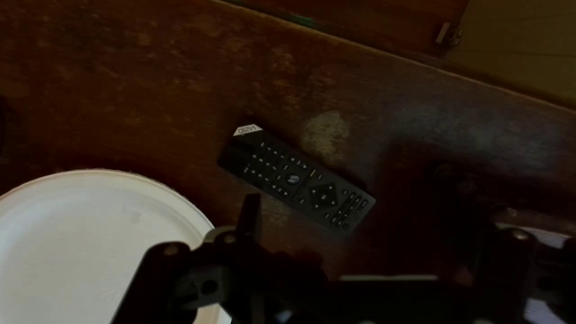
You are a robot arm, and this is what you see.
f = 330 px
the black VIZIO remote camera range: 0.32 m
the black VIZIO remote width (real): 0.05 m
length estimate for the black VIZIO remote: 0.16 m
